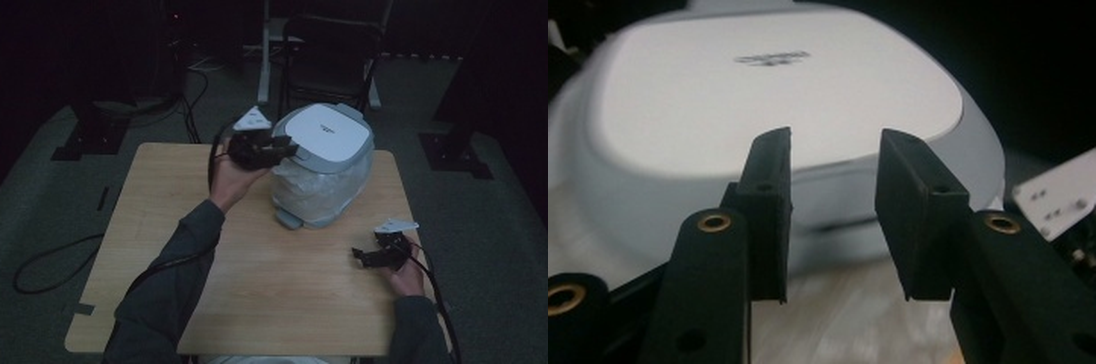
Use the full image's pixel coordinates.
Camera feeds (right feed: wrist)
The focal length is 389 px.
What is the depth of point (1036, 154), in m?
1.26
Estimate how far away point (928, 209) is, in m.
0.07
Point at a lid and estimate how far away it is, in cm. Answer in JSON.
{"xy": [779, 88], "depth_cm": 17.5}
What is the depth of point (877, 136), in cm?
15.5
